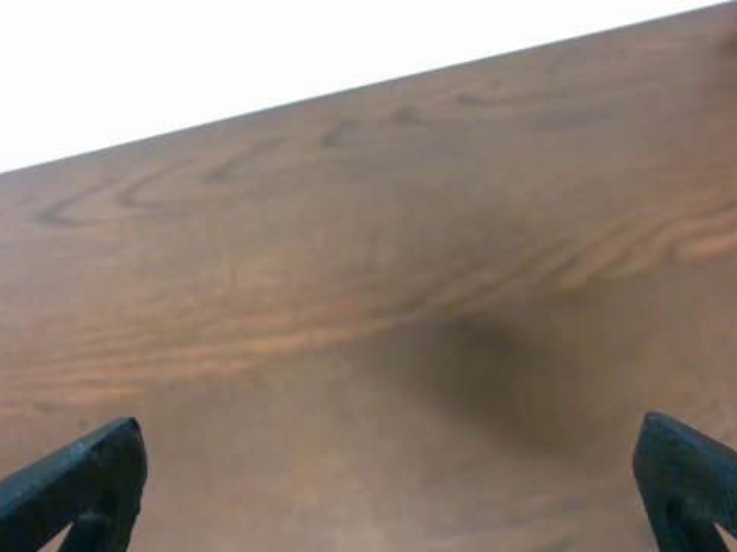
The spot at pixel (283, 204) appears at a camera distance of 52.4 cm.
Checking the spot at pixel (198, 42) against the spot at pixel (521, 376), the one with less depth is the spot at pixel (521, 376).
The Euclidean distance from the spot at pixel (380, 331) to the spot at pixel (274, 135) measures 29.5 cm.
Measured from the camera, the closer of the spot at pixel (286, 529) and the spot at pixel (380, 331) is the spot at pixel (286, 529).
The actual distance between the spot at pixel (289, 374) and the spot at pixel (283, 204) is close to 19.2 cm.
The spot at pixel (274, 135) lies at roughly 58.9 cm from the camera.
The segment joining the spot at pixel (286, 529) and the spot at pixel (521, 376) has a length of 20.6 cm.
